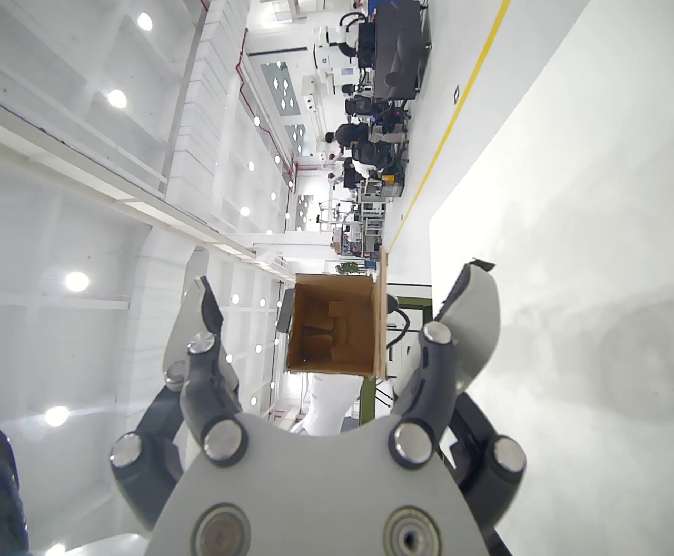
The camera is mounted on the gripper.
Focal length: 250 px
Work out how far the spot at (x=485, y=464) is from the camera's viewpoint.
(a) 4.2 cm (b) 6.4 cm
b
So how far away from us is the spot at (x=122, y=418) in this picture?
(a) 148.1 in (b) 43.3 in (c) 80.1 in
a
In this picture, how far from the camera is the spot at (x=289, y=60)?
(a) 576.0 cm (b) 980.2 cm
a
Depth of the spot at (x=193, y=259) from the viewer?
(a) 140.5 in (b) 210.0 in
b
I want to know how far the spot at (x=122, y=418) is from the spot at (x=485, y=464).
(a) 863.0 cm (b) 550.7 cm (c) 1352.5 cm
b
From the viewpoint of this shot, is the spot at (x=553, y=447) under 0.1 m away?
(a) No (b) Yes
a
